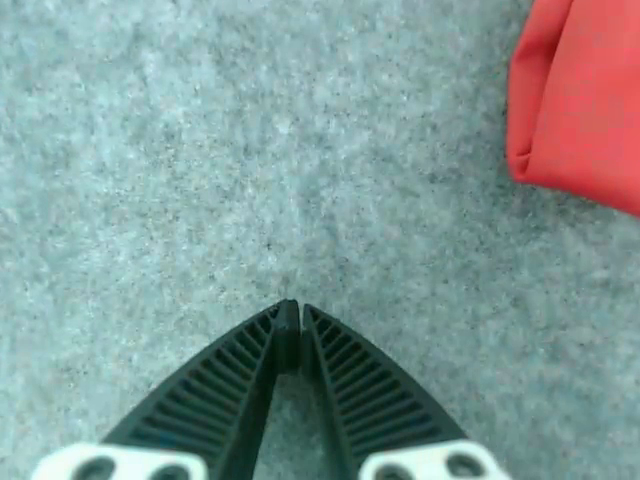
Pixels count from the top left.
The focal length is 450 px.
distance point (363,258) to the red shirt at (585,100) (meters)	0.07
camera range gap point (582,339) over point (612,102) (meters)	0.03
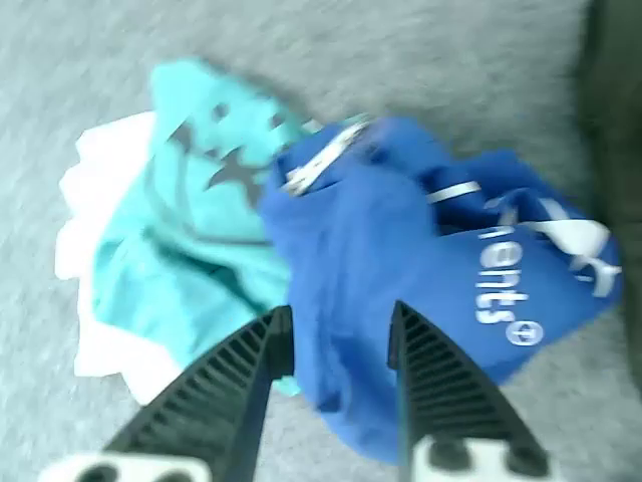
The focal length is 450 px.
distance the blue shirt at (451,281) to the teal shirt at (181,231) (meters)	0.15
camera range gap point (242,96) over the blue shirt at (451,281) (meters)	0.07
